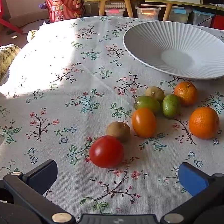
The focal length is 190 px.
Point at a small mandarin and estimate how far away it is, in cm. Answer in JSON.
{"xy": [185, 93], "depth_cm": 25.5}
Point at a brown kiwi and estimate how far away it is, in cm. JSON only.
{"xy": [118, 131], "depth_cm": 22.1}
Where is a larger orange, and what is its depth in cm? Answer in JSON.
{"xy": [203, 122], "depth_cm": 21.2}
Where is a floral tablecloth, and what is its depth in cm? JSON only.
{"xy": [63, 87], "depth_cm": 30.1}
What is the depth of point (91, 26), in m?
0.432
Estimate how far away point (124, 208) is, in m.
0.178
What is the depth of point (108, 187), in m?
0.195
